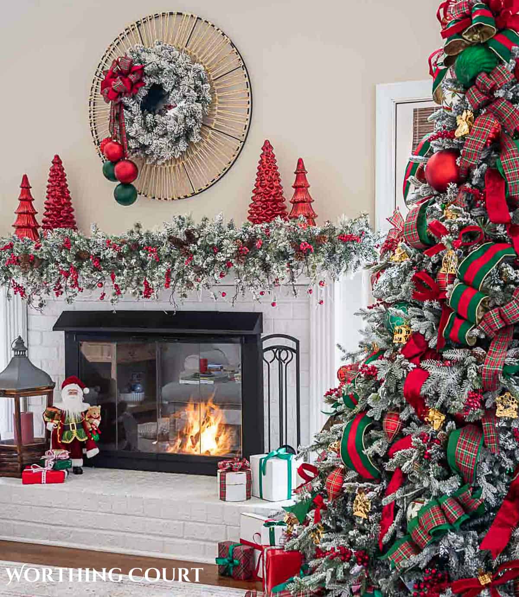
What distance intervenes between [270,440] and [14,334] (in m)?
1.53

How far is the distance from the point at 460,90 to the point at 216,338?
2.10m

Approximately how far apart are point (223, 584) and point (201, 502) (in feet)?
1.38

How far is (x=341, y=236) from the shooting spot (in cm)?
322

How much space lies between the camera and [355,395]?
6.37ft

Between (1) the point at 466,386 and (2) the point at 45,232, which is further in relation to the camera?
(2) the point at 45,232

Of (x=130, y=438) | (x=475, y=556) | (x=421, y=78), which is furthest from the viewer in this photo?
(x=130, y=438)

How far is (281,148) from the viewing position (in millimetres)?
3520

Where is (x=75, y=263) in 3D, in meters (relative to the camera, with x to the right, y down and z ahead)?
(-0.87, -0.17, 3.50)

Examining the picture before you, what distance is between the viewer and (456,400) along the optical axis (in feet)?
5.61

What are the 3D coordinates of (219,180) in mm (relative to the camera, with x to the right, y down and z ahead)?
(-197, -582, 3641)

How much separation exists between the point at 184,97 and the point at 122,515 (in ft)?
6.63

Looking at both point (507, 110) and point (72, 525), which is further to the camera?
point (72, 525)

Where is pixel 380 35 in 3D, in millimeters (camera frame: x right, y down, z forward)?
(548, -1194, 3348)

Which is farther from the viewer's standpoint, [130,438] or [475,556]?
[130,438]

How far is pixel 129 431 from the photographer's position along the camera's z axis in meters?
3.91

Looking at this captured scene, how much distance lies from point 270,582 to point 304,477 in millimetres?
302

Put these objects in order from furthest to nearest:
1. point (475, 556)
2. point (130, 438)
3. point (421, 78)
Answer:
point (130, 438)
point (421, 78)
point (475, 556)

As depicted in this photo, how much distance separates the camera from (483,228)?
5.71 ft

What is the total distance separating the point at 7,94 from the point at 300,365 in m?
2.16

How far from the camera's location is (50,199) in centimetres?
380

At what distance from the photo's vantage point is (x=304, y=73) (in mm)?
3471

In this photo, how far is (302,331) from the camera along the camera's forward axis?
3605mm
